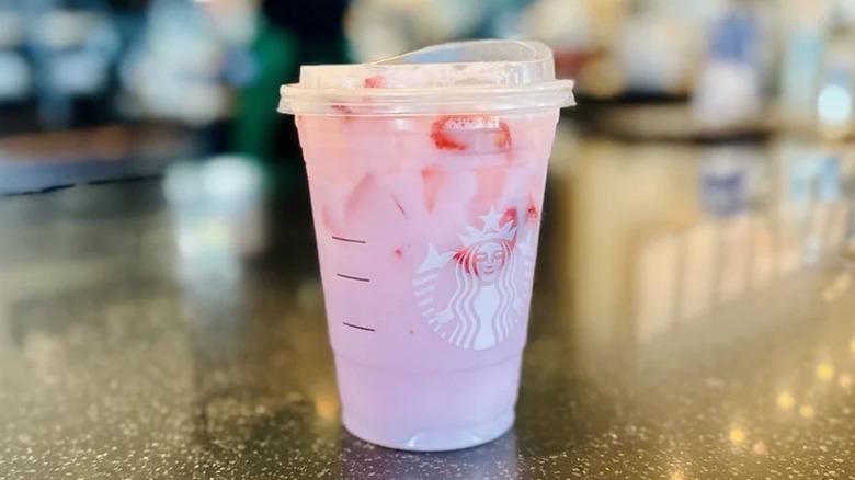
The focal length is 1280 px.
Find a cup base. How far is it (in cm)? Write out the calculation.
Location: (428, 436)
Edge pixels: (353, 434), (511, 425)
Apparent span = sqrt((511 - 353)**2 + (434 - 425)**2) = 158 px
Real span ~ 5.7 cm
Depth = focal length * real span / apparent span = 1280 * 5.7 / 158 = 46.2 cm
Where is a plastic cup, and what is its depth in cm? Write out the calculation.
Location: (428, 231)
Edge pixels: (421, 448), (434, 47)
Apparent span = sqrt((434 - 421)**2 + (448 - 47)**2) = 401 px
Real span ~ 14.1 cm
Depth = focal length * real span / apparent span = 1280 * 14.1 / 401 = 45.0 cm
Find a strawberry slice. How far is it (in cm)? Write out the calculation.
Location: (468, 124)
Edge pixels: (431, 132), (510, 129)
Apparent span = sqrt((510 - 431)**2 + (132 - 129)**2) = 79 px
Real span ~ 2.7 cm
Depth = focal length * real span / apparent span = 1280 * 2.7 / 79 = 43.7 cm
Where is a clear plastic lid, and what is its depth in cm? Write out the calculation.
Location: (434, 82)
Edge pixels: (281, 93), (570, 80)
Apparent span = sqrt((570 - 281)**2 + (93 - 80)**2) = 289 px
Real span ~ 9.9 cm
Depth = focal length * real span / apparent span = 1280 * 9.9 / 289 = 43.8 cm
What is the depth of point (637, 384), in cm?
52.5
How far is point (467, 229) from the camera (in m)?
0.443
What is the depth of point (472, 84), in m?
0.434
